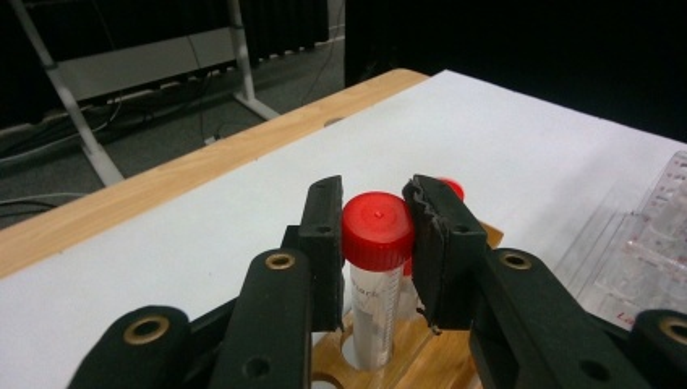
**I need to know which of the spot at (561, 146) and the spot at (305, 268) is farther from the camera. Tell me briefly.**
Probably the spot at (561, 146).

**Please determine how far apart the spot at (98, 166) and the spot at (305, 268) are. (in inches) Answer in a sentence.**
It's about 64.4 in.

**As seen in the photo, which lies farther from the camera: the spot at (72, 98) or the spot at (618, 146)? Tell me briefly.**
the spot at (72, 98)

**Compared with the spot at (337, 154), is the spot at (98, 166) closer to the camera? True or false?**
false

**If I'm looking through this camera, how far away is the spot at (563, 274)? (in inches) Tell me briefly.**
About 11.2 in from the camera.

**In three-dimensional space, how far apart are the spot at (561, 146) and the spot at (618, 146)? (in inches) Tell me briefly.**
Roughly 2.8 in.

